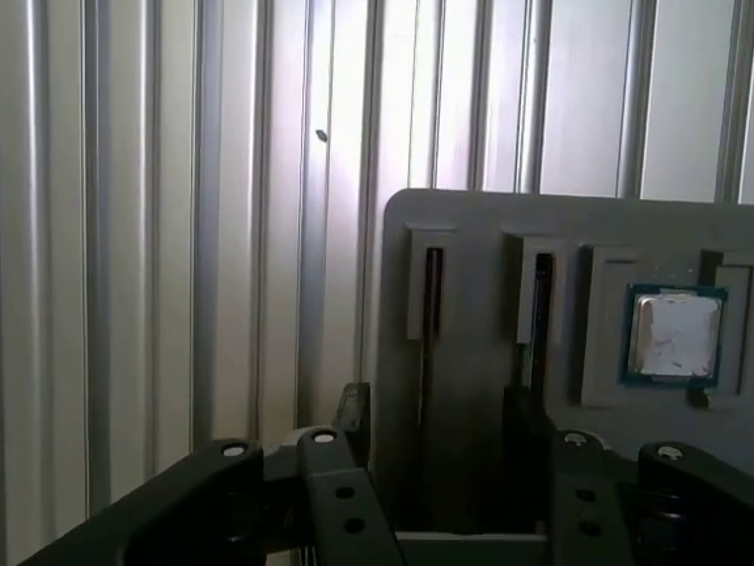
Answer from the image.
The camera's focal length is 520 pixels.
Which way should I slide the crop box to centre the square processor chip at column 674, row 322, left or right? Return JSON. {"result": "right"}
Is the square processor chip at column 674, row 322 more or less of a hazard to an arm working on the right side of the view than to one on the left? Return JSON. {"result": "more"}
